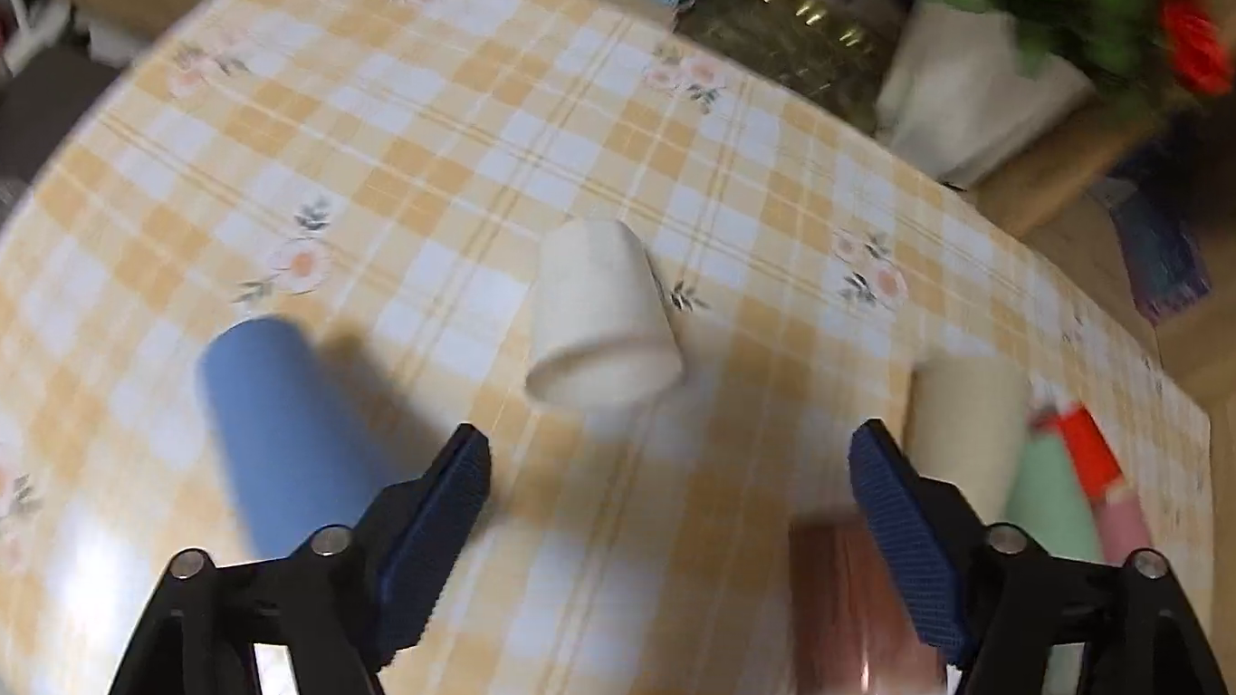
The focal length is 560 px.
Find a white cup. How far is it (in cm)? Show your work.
Pixel: (588, 369)
Opposite edges: (603, 407), (608, 220)
Size in pixels = sqrt((608 - 603)^2 + (407 - 220)^2) = 187 px
Actual size: about 8.5 cm
Depth = focal length * actual size / size in pixels = 560 * 8.5 / 187 = 25.5 cm
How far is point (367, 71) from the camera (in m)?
0.29
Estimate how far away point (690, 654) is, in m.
0.20
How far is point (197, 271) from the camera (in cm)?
20.1
